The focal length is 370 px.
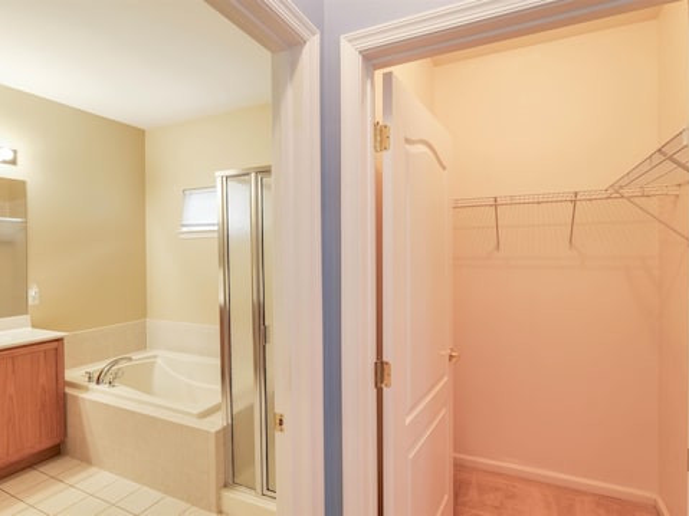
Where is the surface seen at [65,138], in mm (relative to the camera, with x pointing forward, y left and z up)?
(3061, 2260, 971)

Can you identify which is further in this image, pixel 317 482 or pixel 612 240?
pixel 612 240

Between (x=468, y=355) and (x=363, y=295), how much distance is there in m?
1.72

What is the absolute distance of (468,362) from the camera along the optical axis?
8.10ft

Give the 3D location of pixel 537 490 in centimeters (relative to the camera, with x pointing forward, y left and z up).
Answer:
(220, -118, -143)

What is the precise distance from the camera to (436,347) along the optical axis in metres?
1.54

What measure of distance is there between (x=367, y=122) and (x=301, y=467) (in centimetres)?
101

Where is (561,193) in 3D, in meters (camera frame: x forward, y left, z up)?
(2.19, -1.33, 0.39)

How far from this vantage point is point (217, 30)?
2067 mm

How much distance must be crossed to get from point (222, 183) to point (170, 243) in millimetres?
1690

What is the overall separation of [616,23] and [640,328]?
68.7 inches

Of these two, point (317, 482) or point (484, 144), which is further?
point (484, 144)

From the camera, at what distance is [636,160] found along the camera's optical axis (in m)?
2.05

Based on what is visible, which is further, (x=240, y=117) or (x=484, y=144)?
(x=240, y=117)

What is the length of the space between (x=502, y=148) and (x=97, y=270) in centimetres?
342

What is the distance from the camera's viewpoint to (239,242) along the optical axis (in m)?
2.15

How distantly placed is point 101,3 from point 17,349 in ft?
7.12

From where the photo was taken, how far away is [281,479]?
3.51ft

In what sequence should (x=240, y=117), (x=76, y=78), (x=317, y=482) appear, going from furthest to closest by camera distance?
(x=240, y=117), (x=76, y=78), (x=317, y=482)

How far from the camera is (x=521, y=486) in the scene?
7.38ft

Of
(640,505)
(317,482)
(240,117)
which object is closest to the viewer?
(317,482)

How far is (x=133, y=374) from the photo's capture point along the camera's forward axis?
10.6 feet

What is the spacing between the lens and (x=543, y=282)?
227cm
